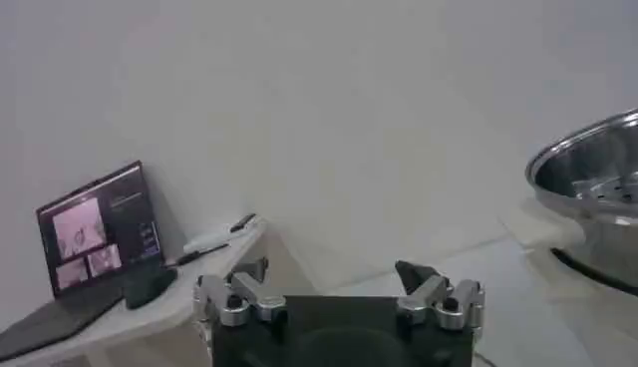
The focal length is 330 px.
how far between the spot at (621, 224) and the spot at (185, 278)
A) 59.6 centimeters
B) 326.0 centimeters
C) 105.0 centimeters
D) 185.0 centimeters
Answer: A
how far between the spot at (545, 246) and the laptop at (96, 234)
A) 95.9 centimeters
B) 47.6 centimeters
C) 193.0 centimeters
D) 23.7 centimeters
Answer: A
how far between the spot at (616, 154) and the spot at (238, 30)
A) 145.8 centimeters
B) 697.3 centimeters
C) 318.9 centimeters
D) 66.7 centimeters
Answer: D
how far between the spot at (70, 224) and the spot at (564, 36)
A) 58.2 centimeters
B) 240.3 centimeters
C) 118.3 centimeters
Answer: C
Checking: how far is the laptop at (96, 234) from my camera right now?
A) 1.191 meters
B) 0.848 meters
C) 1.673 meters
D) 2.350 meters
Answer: B
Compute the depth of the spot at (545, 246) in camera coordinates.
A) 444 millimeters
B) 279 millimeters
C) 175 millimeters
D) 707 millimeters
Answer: B
